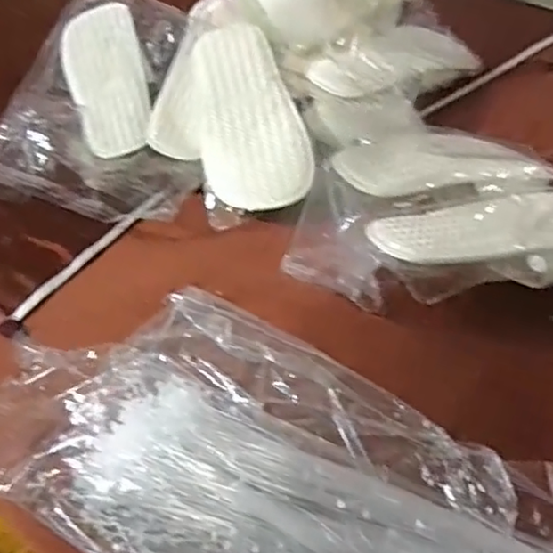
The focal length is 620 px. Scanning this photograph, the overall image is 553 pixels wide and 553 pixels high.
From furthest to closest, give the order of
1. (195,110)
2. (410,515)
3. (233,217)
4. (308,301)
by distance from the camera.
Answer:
(195,110) > (233,217) > (308,301) > (410,515)

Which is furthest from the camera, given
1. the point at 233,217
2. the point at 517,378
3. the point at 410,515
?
the point at 233,217

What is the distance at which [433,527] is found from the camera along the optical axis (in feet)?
1.261

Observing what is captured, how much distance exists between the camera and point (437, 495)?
40.8cm

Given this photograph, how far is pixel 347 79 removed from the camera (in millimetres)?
714

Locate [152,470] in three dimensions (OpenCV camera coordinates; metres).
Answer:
(-0.080, 0.125, 0.391)

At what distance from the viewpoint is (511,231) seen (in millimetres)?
489

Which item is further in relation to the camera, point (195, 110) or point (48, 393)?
point (195, 110)

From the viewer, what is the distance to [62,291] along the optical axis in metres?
0.552

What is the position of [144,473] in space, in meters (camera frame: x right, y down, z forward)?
(-0.085, 0.127, 0.390)

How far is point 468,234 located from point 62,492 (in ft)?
1.139

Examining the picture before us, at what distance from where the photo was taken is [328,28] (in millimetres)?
733

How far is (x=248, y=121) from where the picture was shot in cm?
65.9

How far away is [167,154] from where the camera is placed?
667 millimetres

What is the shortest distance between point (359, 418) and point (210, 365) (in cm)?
12.2

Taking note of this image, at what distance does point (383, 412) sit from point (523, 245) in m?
0.165

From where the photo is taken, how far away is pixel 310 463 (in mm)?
409

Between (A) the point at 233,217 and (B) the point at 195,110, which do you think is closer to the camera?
(A) the point at 233,217

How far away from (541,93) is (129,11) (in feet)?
1.795

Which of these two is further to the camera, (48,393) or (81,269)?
(81,269)

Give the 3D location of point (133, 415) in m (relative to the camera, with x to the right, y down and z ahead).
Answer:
(-0.096, 0.093, 0.405)

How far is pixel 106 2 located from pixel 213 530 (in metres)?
0.689

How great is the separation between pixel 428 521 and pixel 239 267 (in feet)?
0.926
